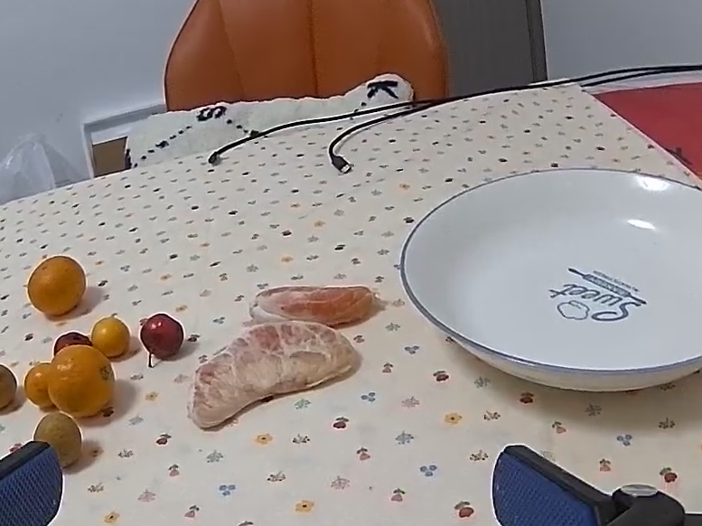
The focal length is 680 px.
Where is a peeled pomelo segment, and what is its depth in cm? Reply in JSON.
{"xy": [287, 304], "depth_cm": 38.6}
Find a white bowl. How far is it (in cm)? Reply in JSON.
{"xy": [588, 279], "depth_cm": 36.3}
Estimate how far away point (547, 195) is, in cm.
40.8
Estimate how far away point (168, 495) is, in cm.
30.0
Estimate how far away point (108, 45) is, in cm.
180.8
